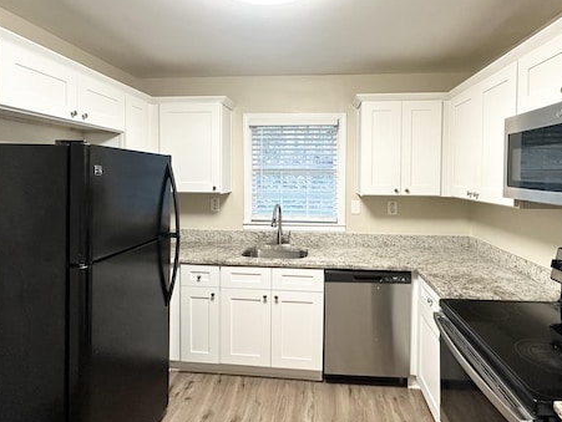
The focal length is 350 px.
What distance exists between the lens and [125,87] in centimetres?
250

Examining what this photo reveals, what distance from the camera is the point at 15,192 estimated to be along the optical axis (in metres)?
1.40

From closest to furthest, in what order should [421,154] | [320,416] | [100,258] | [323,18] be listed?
1. [100,258]
2. [323,18]
3. [320,416]
4. [421,154]

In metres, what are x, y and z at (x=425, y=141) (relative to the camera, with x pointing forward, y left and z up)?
(2.68, -1.15, 0.56)

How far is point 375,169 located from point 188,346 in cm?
199

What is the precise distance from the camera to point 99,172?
145 cm

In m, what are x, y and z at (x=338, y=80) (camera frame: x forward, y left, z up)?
(3.01, -0.52, 1.18)

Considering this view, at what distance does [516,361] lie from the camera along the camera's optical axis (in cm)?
116

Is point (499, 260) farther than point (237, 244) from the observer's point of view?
No

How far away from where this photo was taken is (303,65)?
2.76 m

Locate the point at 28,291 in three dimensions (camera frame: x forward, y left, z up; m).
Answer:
(1.43, 1.00, -0.31)

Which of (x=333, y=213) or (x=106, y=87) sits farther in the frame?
(x=333, y=213)

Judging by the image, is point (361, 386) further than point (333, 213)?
No

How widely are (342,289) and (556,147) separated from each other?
5.24 feet

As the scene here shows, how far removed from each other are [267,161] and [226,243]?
85 centimetres

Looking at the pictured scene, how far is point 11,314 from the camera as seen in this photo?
1446 millimetres

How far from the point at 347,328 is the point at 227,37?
7.08 ft

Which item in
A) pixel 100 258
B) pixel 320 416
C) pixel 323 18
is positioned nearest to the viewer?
pixel 100 258

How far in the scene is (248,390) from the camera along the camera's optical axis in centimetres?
254

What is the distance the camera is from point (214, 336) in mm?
2661

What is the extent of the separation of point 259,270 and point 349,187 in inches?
45.2

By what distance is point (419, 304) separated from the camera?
2.37 meters

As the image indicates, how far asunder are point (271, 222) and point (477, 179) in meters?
1.74
